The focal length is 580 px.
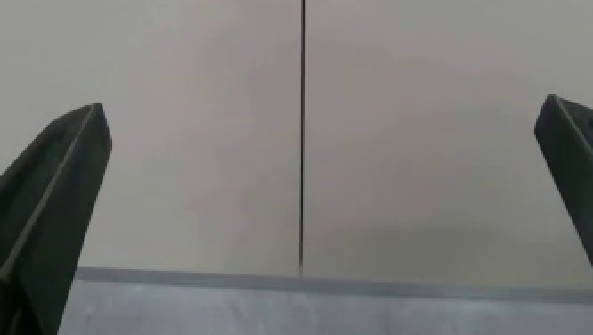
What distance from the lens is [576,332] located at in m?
0.765

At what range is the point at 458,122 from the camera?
0.516m

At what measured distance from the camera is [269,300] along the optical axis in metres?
0.778

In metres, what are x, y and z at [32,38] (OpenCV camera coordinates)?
(-0.216, -0.106, 0.459)

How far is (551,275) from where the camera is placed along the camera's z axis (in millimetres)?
676

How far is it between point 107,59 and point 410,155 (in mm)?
286

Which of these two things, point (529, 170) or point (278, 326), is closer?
point (529, 170)

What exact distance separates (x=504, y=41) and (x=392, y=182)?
17.8 centimetres

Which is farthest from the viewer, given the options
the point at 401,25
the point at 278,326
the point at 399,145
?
the point at 278,326

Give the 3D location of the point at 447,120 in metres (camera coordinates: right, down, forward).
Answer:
(0.135, -0.043, 0.514)

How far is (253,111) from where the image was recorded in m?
0.510

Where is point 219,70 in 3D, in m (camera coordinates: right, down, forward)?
(-0.064, -0.082, 0.479)

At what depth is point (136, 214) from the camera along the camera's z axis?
0.613m

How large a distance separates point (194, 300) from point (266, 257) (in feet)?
0.550

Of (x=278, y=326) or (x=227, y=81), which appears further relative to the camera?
(x=278, y=326)

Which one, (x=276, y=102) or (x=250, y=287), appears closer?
(x=276, y=102)

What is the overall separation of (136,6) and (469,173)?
1.125 feet

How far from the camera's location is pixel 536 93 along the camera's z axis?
49.1 centimetres

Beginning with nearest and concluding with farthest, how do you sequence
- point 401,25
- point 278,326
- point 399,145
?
point 401,25 → point 399,145 → point 278,326

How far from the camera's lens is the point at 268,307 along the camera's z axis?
76.9 cm

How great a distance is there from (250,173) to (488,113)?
230 millimetres

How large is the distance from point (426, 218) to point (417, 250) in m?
0.056

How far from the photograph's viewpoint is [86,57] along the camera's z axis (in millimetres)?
472
